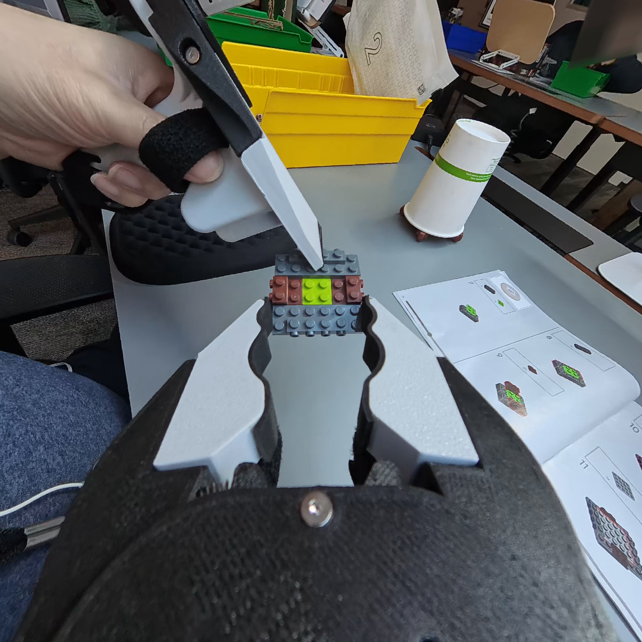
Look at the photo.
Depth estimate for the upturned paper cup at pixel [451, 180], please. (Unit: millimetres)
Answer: 315
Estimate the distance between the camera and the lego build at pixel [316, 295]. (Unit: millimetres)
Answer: 147
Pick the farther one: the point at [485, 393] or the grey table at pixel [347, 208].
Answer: grey table at pixel [347, 208]
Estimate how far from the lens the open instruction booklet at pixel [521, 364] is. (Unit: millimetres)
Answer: 266
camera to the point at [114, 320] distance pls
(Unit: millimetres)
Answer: 1013
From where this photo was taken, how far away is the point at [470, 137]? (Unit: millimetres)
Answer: 287
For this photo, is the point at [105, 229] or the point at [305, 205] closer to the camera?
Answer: point at [305, 205]
